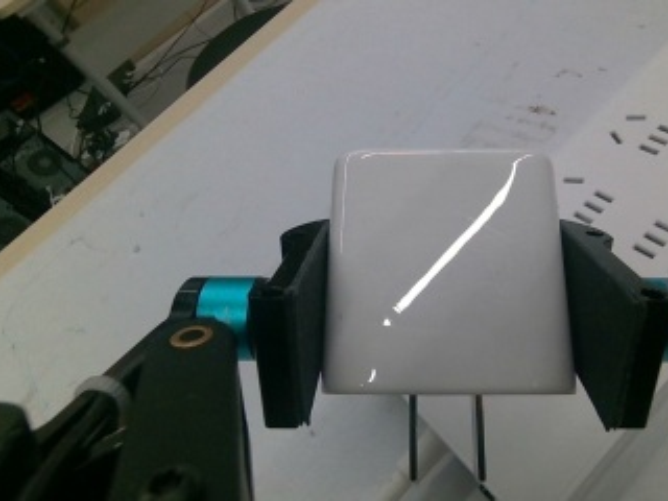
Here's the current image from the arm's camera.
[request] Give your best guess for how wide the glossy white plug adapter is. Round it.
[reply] roughly 0.04 m
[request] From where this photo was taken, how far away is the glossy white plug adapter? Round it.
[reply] roughly 0.08 m
